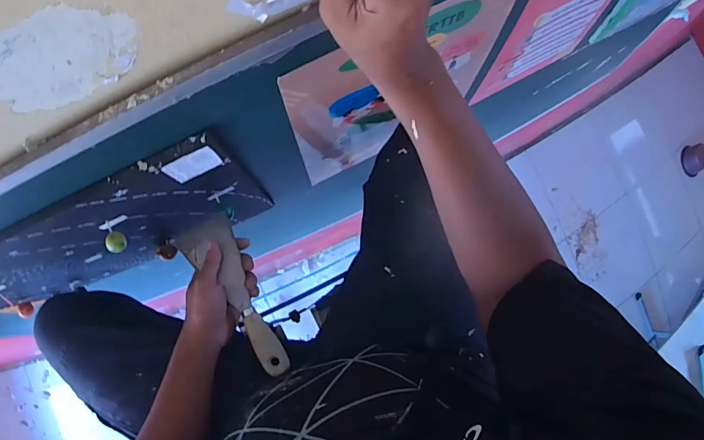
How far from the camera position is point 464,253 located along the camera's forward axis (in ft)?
1.244

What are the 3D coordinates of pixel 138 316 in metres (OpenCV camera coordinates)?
(-0.313, 0.156, 0.618)

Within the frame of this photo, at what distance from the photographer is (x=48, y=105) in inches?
10.42

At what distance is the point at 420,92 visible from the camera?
0.308m

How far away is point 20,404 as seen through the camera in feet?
7.544

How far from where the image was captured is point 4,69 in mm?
206

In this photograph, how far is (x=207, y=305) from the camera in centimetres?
48.7

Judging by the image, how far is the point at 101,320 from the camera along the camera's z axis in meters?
0.573

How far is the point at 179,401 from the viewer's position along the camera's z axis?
438 millimetres

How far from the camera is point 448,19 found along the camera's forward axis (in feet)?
1.410
